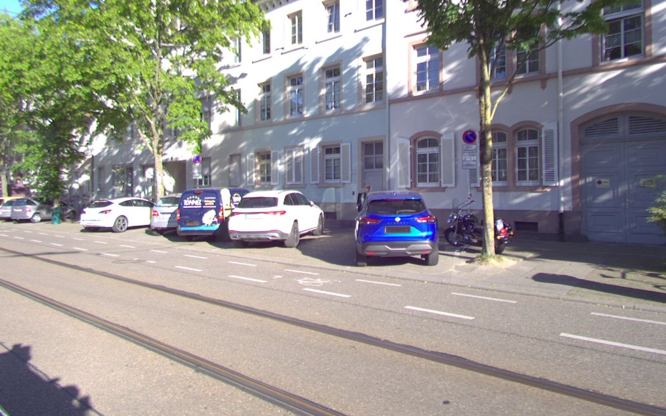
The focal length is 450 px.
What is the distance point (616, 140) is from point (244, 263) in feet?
35.1

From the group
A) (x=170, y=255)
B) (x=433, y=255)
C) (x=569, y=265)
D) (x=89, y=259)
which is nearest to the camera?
(x=433, y=255)

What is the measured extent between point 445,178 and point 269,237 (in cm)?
657

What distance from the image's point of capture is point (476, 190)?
14.6 m

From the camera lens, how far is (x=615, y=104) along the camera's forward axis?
1195cm

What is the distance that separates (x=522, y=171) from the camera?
47.1ft

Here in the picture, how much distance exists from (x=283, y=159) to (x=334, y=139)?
10.3 feet

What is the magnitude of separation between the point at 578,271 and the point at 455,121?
7326mm

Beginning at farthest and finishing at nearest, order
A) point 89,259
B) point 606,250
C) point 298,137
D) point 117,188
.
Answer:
point 117,188 > point 298,137 > point 89,259 > point 606,250

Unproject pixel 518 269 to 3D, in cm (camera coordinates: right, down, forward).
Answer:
(391, 125, 944)

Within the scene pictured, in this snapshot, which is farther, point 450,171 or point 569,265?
point 450,171

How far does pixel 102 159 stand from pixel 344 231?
77.5 feet

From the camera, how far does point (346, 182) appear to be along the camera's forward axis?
712 inches

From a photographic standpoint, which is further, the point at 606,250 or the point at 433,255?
the point at 606,250

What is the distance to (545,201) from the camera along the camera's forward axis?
521 inches

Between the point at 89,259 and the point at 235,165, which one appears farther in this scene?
the point at 235,165

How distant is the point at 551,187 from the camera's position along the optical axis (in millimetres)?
13005

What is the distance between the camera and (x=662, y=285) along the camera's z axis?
788 cm

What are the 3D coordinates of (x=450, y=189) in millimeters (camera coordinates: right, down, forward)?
(4001, -617, 15118)

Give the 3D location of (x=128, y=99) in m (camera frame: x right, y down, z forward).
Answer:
(-7.25, -3.76, 15.77)

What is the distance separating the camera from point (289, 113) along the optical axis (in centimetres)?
2049

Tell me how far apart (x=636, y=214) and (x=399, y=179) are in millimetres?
7378

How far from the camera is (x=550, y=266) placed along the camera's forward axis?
9.57 metres
